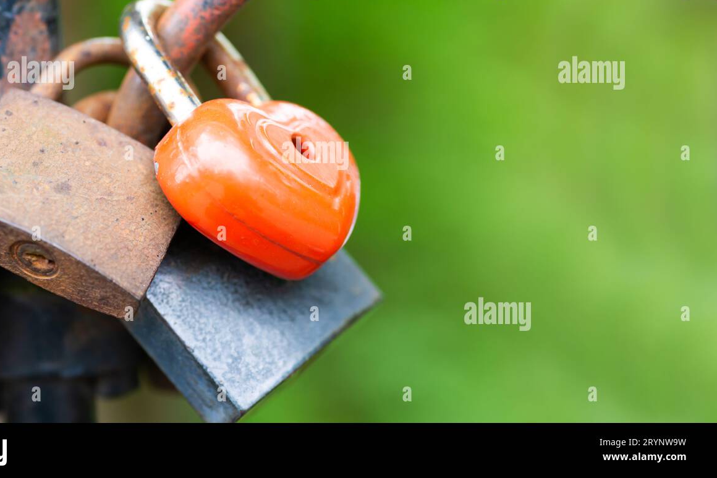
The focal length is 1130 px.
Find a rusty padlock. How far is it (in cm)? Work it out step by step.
Position in the image: (61, 194)
Endpoints: (4, 98), (131, 312)
Span in pixels = √((131 − 4)² + (312 − 98)²) = 249 px
Actual span ≈ 5.3 cm
Depth = focal length × actual span / span in pixels = 1130 × 5.3 / 249 = 24.1 cm
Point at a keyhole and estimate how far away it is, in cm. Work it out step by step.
Position in the image: (34, 259)
Endpoints: (12, 245), (57, 274)
Span in pixels = √((57 − 12)² + (274 − 245)²) = 54 px
Actual span ≈ 1.1 cm
Depth = focal length × actual span / span in pixels = 1130 × 1.1 / 54 = 23.0 cm
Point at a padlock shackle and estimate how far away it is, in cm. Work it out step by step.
Position in the image: (155, 58)
Endpoints: (131, 4), (183, 121)
Span in pixels = √((183 − 131)² + (121 − 4)²) = 128 px
Actual span ≈ 2.9 cm
Depth = focal length × actual span / span in pixels = 1130 × 2.9 / 128 = 25.6 cm
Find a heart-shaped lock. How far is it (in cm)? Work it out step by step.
Position in the image: (246, 164)
Endpoints: (121, 31), (335, 251)
Span in pixels = √((335 − 121)² + (251 − 31)²) = 307 px
Actual span ≈ 6.6 cm
Depth = focal length × actual span / span in pixels = 1130 × 6.6 / 307 = 24.3 cm
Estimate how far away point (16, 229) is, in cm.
23.0
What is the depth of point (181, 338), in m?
0.252
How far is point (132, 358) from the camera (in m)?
0.307
